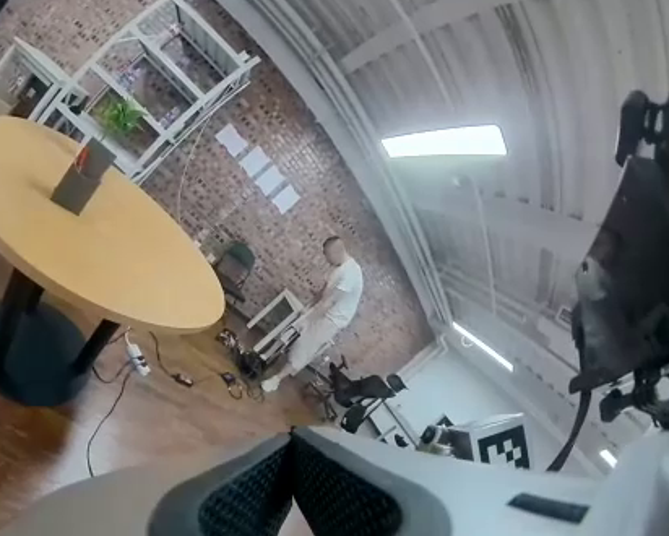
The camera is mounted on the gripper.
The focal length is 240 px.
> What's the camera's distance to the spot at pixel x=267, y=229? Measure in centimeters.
278.2 centimeters.
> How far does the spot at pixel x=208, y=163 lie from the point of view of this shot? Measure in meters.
2.264 meters.
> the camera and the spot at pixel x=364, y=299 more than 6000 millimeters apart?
No.
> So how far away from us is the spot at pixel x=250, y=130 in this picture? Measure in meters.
2.356 meters.
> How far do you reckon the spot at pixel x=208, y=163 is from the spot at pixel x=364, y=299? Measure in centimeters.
281.2 centimeters.
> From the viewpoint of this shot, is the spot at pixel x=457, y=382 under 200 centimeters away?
No.
